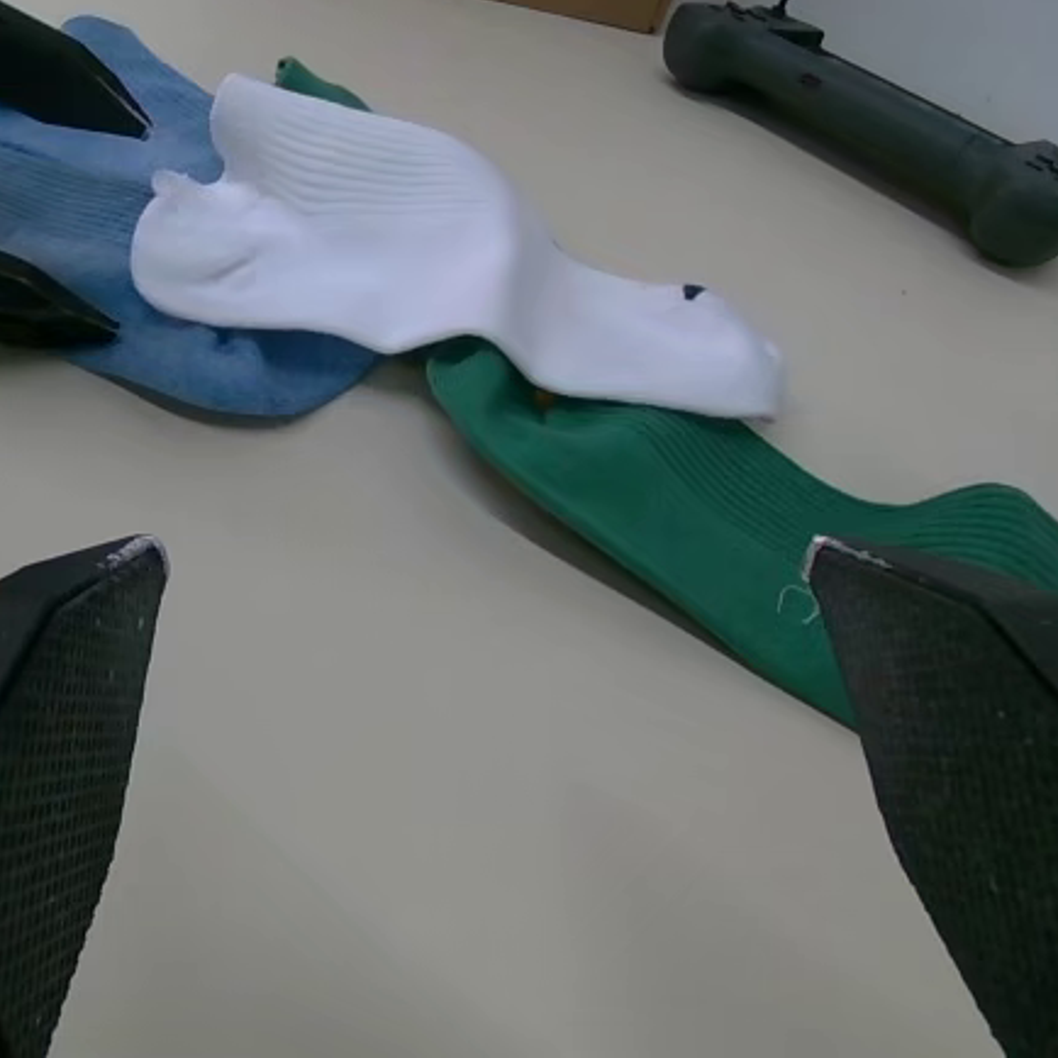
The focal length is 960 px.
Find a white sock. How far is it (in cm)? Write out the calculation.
Pixel: (359, 227)
Edge pixels: (154, 182), (754, 333)
Size in pixels = √((754 − 154)² + (333 − 182)²) = 619 px
True size ≈ 18.2 cm
Distance from the camera = focal length × true size ÷ size in pixels = 960 × 18.2 ÷ 619 = 28.2 cm
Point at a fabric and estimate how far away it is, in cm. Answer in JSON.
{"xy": [47, 193], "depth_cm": 27.8}
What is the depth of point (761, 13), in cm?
49.7
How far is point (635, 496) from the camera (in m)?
0.231
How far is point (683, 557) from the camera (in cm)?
22.3
